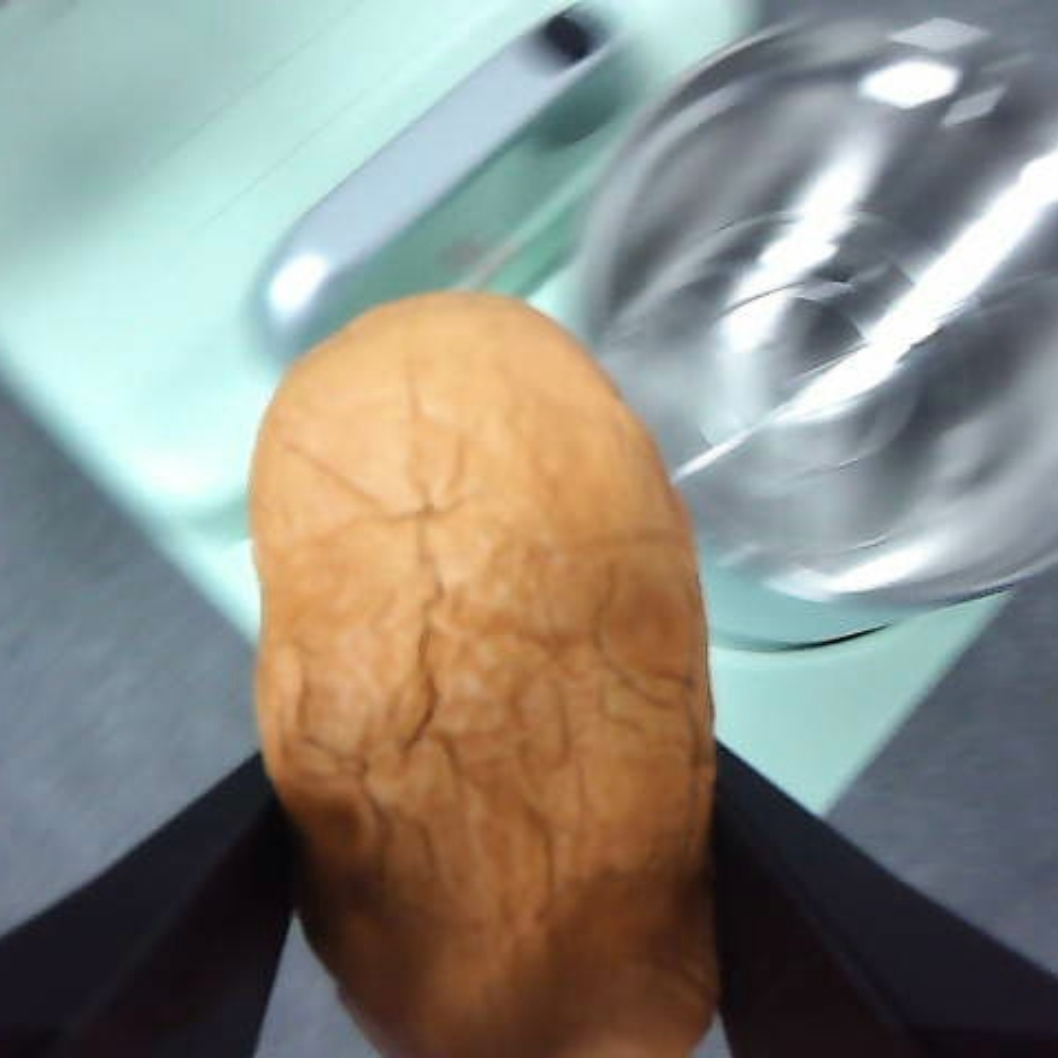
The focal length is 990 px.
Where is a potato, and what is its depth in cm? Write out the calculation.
Position in the image: (486, 717)
Edges: (257, 685), (707, 670)
Span in pixels = √((707 - 257)² + (685 - 670)²) = 450 px
Actual span ≈ 4.7 cm
Depth = focal length × actual span / span in pixels = 990 × 4.7 / 450 = 10.3 cm
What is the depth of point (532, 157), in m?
0.302
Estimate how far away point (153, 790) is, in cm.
34.5
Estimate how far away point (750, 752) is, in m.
0.302
